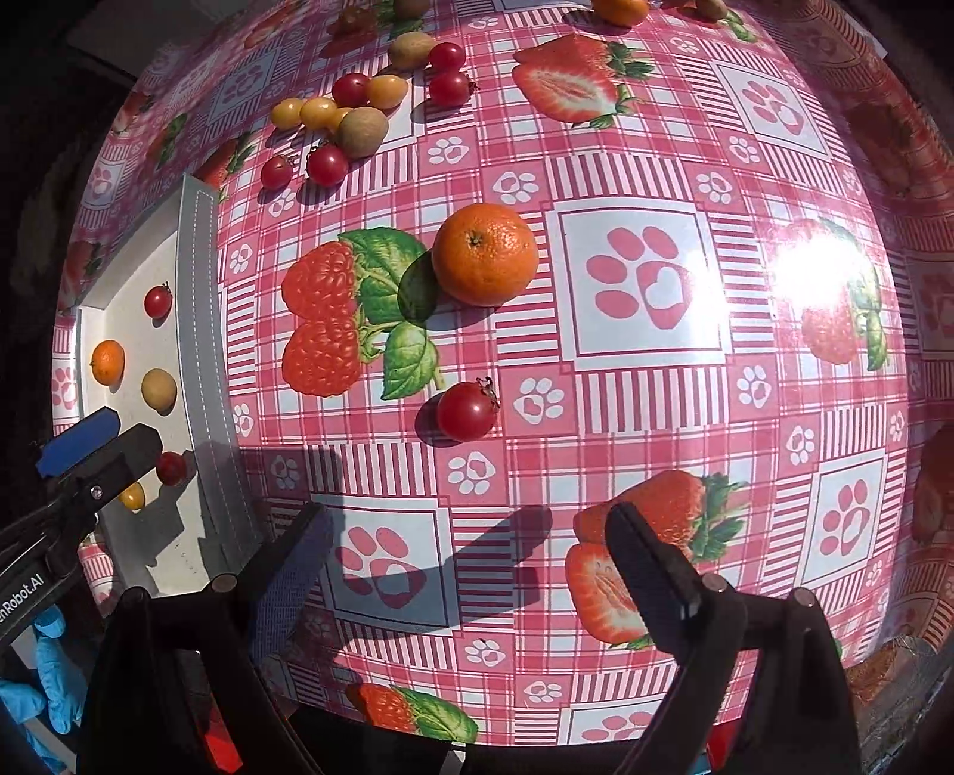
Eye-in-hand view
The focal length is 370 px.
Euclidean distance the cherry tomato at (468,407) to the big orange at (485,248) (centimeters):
5.6
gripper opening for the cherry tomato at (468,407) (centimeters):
2.4
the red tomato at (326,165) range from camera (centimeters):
14.2
